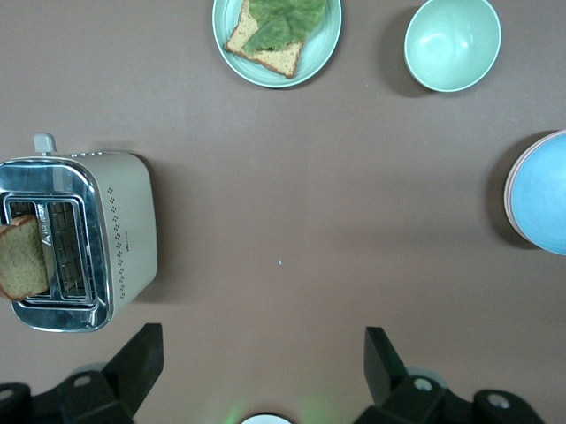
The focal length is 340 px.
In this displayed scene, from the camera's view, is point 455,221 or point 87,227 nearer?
point 87,227

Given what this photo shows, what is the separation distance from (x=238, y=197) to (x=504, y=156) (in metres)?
0.457

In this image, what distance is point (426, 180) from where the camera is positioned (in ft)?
1.918

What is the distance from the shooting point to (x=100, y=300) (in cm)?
48.2

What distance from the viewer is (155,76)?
0.570 meters

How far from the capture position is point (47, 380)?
2.351 ft

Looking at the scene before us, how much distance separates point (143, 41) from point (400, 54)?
1.370ft

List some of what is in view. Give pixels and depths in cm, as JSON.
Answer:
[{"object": "blue plate", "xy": [541, 197], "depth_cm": 55.9}]

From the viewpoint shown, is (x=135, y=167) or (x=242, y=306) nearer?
(x=135, y=167)

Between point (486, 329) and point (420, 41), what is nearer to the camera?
point (420, 41)

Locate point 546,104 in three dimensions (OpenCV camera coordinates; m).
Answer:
(0.420, -0.179, 0.546)

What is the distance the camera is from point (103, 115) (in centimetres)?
58.9

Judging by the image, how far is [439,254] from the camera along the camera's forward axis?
0.612 meters

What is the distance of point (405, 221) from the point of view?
1.977 ft

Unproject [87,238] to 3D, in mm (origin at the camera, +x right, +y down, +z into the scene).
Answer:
(-266, 30, 458)

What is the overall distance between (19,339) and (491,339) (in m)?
0.935

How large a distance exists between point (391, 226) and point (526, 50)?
1.128 ft

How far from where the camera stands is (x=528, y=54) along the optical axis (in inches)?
20.94
